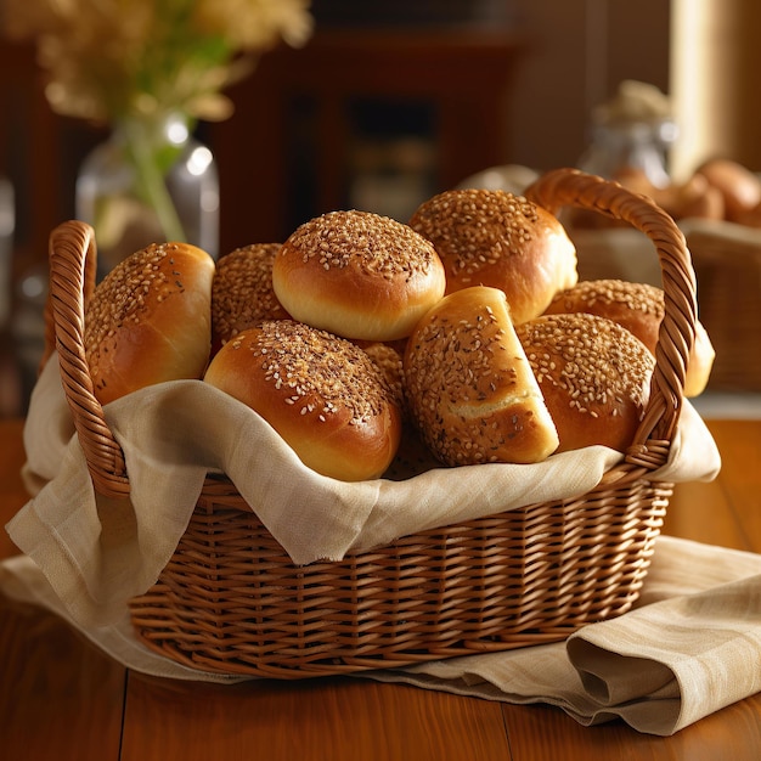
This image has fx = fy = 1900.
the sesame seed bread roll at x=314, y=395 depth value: 0.955 m
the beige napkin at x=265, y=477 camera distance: 0.925 m
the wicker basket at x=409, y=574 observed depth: 0.975 m
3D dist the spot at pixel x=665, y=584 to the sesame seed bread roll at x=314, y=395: 0.266 m
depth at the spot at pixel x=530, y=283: 1.074 m
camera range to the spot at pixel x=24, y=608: 1.088 m
